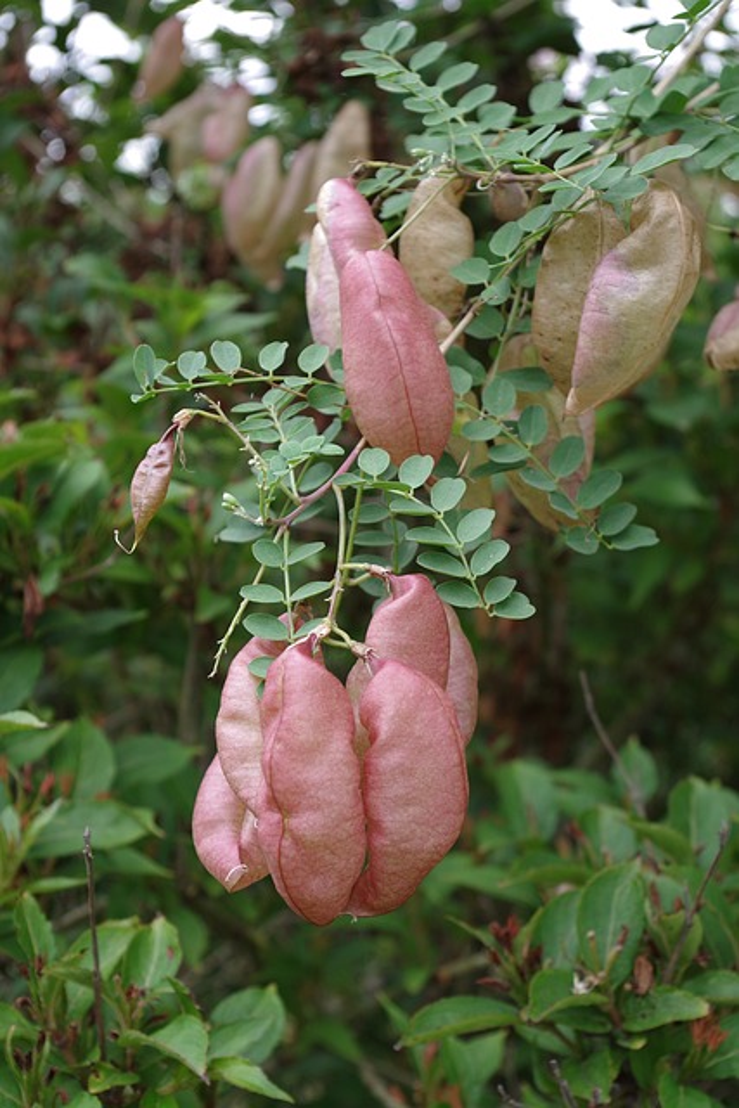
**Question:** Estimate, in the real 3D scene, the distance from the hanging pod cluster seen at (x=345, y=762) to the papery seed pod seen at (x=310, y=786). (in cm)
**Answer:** 0.9 centimetres

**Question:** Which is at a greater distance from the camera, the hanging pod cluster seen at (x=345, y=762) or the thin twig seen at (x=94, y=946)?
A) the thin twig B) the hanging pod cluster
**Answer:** A

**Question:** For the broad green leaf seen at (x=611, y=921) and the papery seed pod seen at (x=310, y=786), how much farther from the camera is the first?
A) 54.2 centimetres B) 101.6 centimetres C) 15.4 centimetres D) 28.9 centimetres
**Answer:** C

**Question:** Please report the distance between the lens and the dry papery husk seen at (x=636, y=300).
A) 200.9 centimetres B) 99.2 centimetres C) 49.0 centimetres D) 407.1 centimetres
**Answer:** C

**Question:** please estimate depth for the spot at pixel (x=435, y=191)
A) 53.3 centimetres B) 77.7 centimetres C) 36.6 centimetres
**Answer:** A

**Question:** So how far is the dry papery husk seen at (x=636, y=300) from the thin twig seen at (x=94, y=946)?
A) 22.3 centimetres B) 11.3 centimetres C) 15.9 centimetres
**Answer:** A

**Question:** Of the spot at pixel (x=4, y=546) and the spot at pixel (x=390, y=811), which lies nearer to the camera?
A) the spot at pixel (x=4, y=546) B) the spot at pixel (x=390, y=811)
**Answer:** B

